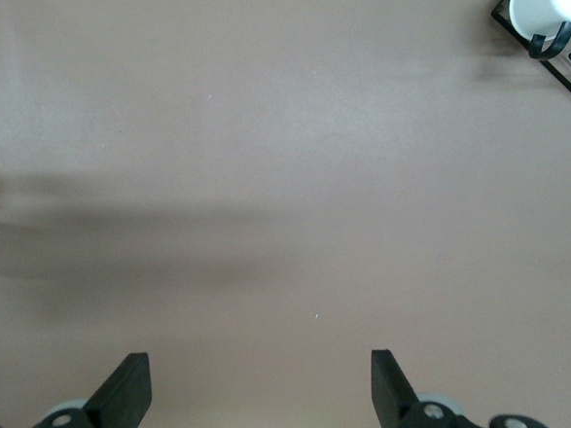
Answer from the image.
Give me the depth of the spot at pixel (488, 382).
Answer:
Depth: 66.0 cm.
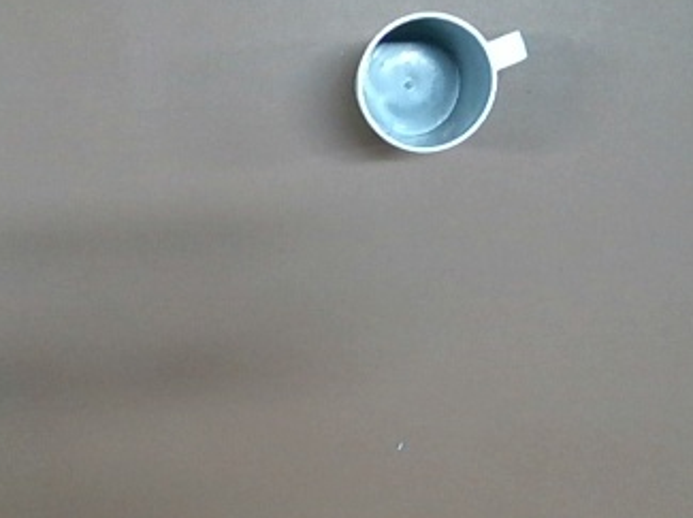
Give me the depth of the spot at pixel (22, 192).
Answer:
Depth: 58.7 cm.
